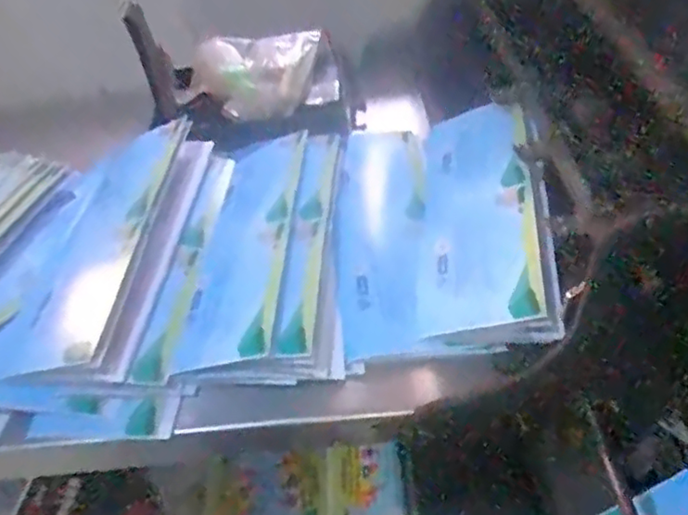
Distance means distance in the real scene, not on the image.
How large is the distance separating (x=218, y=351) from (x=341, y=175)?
0.26 m

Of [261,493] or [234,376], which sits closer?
[234,376]

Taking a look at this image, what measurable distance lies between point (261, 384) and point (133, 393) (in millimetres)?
105

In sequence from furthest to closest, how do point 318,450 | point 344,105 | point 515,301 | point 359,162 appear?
point 318,450 → point 344,105 → point 359,162 → point 515,301

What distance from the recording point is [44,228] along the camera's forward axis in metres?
0.65

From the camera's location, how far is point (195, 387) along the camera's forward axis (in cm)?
52.5

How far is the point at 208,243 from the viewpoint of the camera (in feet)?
2.05

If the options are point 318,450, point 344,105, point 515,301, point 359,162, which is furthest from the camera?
point 318,450

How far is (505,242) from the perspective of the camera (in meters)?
0.56

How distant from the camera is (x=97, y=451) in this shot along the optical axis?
4.654ft

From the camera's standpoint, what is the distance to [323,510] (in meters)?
1.08

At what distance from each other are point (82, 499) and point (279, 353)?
1166 mm

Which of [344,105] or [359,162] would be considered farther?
[344,105]

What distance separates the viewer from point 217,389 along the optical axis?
528 mm

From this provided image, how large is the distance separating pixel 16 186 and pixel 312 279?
1.120ft

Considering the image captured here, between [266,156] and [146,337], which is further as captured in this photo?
[266,156]

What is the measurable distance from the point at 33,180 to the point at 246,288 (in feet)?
0.96

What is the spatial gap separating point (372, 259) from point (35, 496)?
120.9cm

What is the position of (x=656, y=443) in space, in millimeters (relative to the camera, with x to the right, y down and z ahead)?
(257, 153, 527)

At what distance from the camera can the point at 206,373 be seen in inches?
20.34

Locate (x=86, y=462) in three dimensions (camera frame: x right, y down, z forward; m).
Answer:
(-0.576, 0.460, 1.433)

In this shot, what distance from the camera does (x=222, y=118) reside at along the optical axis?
70.9 cm

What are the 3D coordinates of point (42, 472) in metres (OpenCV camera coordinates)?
(-0.654, 0.467, 1.387)
